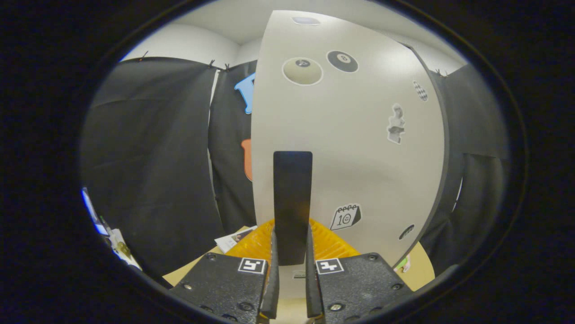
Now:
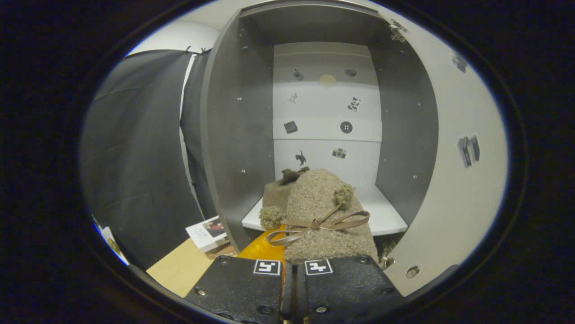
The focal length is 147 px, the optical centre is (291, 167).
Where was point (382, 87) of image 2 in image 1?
hidden
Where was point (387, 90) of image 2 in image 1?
hidden
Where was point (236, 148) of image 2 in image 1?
hidden
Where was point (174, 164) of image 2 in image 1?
[200, 179]
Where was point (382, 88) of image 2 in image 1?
hidden
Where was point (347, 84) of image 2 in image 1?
hidden
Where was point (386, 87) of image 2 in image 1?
hidden
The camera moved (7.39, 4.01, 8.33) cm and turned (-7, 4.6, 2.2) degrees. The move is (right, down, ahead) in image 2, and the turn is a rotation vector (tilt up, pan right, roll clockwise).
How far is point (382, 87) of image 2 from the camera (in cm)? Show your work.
Same point in image 1: hidden, so can't triangulate
Estimated depth ≈ 32.2 cm
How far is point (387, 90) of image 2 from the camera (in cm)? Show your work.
Same point in image 1: hidden, so can't triangulate
Estimated depth ≈ 30.2 cm
